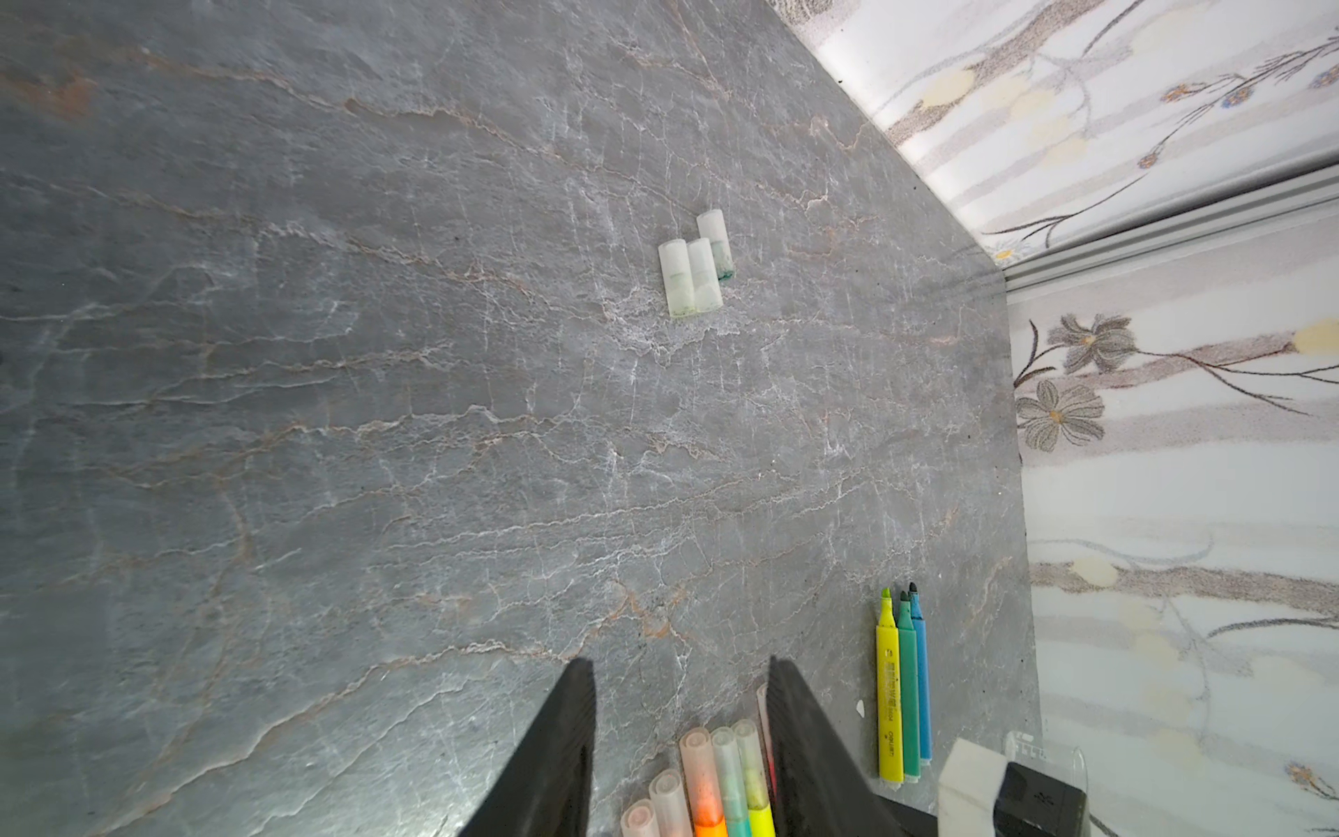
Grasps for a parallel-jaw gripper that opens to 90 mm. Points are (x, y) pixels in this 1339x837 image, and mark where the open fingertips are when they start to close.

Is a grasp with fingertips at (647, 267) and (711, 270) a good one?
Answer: No

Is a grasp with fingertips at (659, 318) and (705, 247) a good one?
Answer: No

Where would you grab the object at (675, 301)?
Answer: [[668, 202], [699, 361]]

